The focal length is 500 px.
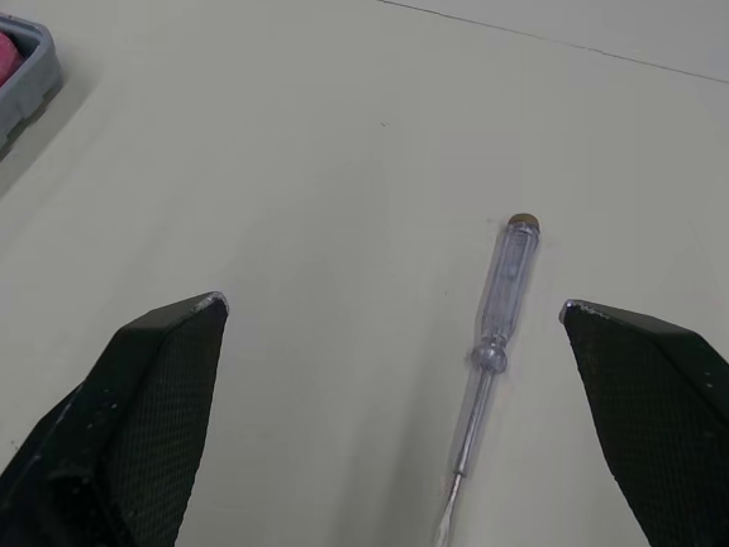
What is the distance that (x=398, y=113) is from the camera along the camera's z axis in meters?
0.244

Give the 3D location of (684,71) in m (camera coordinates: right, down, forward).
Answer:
(0.185, -0.117, 0.286)

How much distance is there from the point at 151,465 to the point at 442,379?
124mm

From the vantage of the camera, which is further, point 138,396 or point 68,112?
point 68,112

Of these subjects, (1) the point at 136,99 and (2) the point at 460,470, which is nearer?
(2) the point at 460,470

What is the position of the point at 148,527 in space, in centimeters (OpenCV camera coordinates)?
(-2.8, 3.3, 6.4)

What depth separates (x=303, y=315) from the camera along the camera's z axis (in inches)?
7.22

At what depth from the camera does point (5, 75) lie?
21.3 centimetres

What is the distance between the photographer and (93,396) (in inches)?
2.41

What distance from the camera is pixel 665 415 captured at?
0.231 ft

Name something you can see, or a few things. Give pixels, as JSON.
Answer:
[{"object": "clear screwdriver", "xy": [486, 351]}]

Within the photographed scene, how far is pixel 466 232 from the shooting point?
208 millimetres

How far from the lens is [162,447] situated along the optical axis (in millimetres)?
68

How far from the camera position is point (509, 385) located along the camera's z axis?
0.175 metres

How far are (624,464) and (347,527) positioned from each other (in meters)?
0.095

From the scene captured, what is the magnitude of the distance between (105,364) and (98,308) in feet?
0.422
